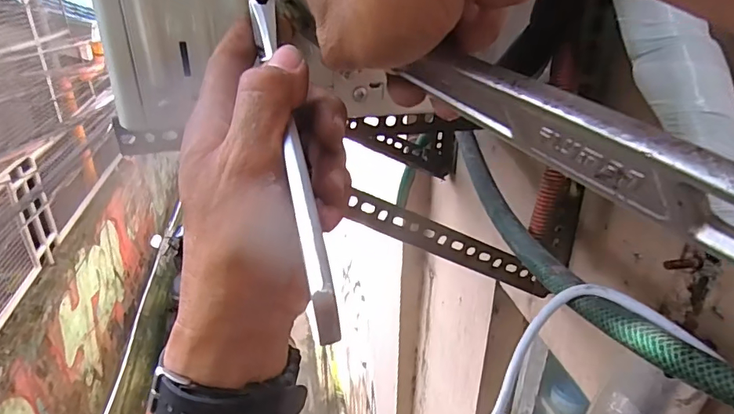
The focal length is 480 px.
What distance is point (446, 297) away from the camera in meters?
1.024

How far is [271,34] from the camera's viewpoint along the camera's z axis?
238 mm

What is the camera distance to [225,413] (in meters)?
0.205

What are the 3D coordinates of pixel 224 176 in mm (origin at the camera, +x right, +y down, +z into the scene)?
(-56, -12, 185)

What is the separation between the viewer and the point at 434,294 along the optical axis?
1.098 meters

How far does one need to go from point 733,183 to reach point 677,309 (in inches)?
14.48

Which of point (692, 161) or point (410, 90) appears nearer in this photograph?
point (692, 161)

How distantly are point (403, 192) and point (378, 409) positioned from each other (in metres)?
0.993

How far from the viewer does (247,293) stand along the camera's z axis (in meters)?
0.194

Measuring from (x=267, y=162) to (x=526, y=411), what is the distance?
0.854m

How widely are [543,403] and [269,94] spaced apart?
835mm

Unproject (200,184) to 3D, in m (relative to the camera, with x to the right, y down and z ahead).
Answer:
(-0.069, -0.009, 0.191)

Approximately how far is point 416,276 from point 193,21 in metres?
0.943

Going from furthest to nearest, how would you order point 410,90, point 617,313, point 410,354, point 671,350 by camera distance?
point 410,354, point 617,313, point 671,350, point 410,90

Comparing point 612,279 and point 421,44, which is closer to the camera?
point 421,44

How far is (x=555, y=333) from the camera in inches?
24.18

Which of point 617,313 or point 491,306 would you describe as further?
point 491,306

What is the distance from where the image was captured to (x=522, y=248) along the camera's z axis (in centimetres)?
46.5

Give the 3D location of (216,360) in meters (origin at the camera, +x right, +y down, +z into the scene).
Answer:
(-0.066, 0.066, 0.200)

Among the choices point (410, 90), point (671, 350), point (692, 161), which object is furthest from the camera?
point (671, 350)

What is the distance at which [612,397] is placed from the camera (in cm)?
40.1

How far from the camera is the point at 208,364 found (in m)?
0.201

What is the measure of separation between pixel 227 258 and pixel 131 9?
0.605ft
